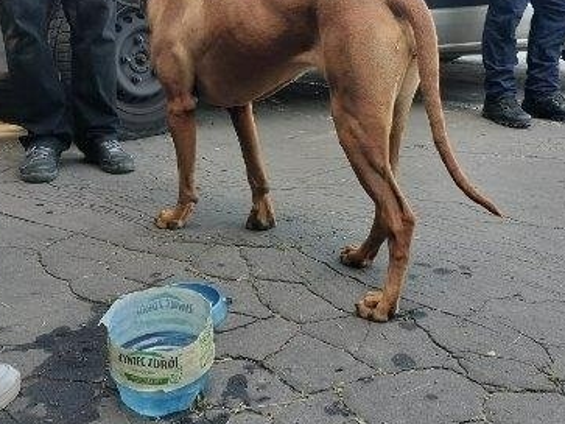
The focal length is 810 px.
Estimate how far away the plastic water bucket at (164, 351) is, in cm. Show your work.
Opposite edges: (158, 286), (158, 418)
True size ≈ 31.2 cm
Size in pixels = 418 - 286 = 132 px
Distance from the camera = focal length × true size / size in pixels = 810 × 31.2 / 132 = 191.5 cm
